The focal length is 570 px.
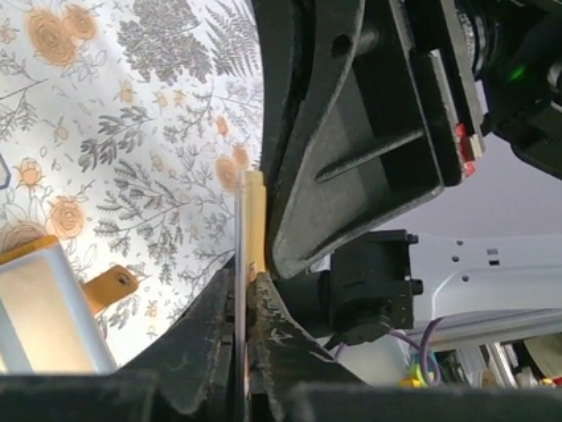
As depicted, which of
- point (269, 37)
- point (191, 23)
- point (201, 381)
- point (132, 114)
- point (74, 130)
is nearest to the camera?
point (201, 381)

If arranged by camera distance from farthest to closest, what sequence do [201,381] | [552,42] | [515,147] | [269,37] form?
[515,147]
[552,42]
[269,37]
[201,381]

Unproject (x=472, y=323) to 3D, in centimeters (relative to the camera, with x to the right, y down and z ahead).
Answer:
(26.2, 15.4, 79.4)

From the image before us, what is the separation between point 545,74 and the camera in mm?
275

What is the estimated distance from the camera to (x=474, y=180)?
775 millimetres

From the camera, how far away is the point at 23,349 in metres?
0.309

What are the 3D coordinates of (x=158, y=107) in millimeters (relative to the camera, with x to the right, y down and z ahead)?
(-112, -93, 509)

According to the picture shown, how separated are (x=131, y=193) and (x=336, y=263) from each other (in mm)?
189

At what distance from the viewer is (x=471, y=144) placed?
212 millimetres

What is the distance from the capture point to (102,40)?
46.8 cm

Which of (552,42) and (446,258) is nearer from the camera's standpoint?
(552,42)

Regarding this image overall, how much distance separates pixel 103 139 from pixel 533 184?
0.563 metres

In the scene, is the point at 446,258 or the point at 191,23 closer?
the point at 446,258

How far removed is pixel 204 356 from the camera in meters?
0.088

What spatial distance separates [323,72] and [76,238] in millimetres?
258

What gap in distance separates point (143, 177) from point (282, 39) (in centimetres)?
28.2

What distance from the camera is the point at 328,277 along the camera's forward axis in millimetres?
526

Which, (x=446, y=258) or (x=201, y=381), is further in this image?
(x=446, y=258)

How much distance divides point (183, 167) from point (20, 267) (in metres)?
0.217

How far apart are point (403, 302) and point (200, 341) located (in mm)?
400

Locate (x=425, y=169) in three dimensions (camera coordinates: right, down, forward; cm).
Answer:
(5.2, -1.5, 21.0)

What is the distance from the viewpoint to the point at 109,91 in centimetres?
45.8

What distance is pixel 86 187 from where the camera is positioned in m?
0.407
